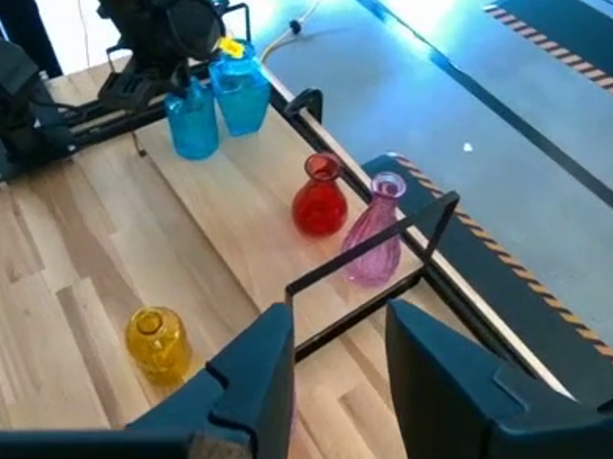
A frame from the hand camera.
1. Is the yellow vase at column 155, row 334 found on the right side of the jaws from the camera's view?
No.
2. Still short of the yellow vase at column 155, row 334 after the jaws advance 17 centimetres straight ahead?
Yes.
